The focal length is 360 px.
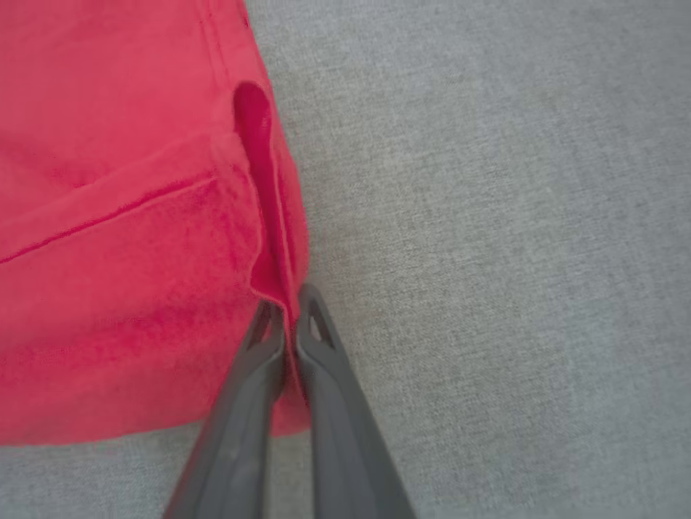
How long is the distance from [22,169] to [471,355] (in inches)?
7.25

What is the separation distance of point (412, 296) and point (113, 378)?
111mm

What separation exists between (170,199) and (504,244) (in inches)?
4.74

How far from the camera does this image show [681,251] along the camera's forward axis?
0.465 ft

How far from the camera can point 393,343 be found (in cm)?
12.6

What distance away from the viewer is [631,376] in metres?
0.13

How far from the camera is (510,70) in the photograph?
0.517 ft

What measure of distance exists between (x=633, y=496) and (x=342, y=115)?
171 millimetres

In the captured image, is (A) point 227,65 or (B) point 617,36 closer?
(A) point 227,65

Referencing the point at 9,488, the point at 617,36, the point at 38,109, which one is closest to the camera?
the point at 9,488

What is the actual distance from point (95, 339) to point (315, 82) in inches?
5.12

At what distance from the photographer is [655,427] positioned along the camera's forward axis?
127mm

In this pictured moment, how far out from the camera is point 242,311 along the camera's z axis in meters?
0.12

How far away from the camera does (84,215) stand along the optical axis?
120 mm

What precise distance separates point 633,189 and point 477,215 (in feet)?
0.20

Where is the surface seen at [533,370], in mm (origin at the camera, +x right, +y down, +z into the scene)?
(64, 38, 128)

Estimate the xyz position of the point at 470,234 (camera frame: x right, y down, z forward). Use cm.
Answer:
(4.5, -0.9, 13.6)

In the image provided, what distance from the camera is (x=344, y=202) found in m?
0.14

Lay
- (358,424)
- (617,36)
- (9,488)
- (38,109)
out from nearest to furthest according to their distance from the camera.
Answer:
1. (358,424)
2. (9,488)
3. (38,109)
4. (617,36)

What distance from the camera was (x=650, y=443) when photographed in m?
0.13

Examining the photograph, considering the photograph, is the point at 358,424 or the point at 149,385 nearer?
the point at 358,424

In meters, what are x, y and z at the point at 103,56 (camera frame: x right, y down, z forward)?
(-0.101, -0.085, 0.142)

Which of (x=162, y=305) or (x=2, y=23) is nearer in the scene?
(x=162, y=305)
